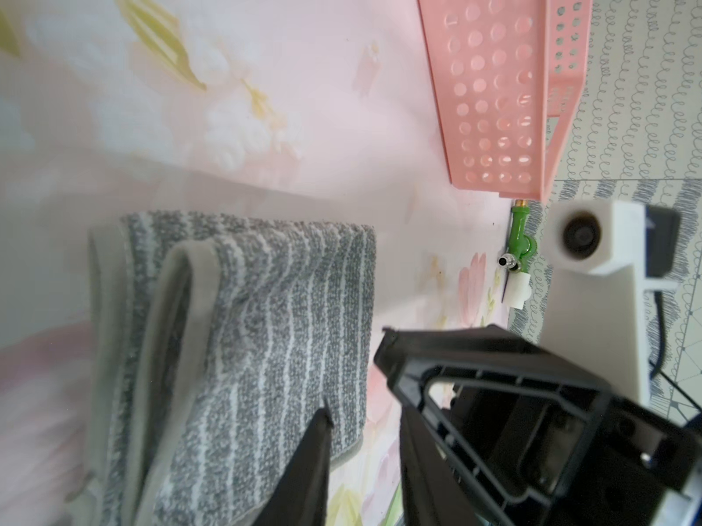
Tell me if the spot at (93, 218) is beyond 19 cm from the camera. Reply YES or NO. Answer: NO
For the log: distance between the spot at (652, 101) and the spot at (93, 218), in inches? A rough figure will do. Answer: About 30 in apart.
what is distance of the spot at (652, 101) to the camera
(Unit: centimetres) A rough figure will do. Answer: It's about 48 cm away.
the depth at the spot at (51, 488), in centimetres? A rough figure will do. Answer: I'd say 10 cm.
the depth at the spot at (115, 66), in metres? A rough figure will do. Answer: Its depth is about 0.10 m.
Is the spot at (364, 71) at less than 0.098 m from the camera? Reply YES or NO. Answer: NO
